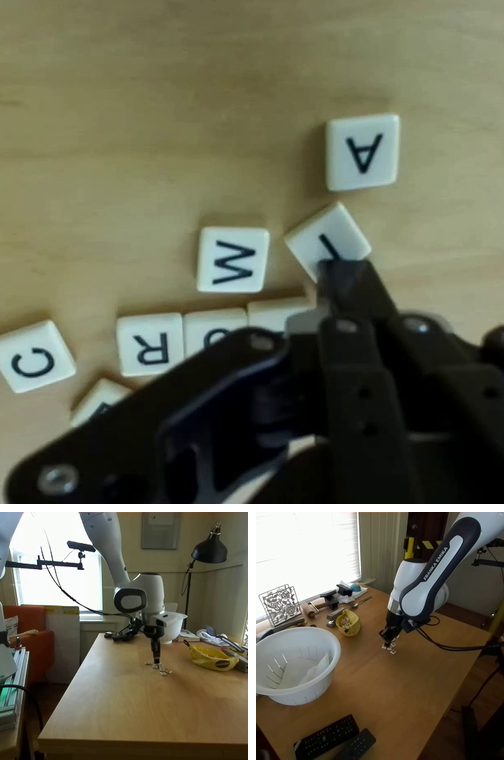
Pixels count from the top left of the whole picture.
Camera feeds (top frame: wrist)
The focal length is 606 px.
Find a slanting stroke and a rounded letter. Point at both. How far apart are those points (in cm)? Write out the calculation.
Slanting stroke: at (323, 239), depth ≈ 16.6 cm
Rounded letter: at (209, 324), depth ≈ 17.2 cm
Difference across the image ≈ 4.0 cm
Depth difference = 17.2 − 16.6 = 0.6 cm
Distance = √(difference across the image² + depth difference²) = √(4.0² + 0.6²) = 4.0 cm
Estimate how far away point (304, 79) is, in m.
0.148
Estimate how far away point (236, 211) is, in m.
0.162
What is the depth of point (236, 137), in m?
0.152
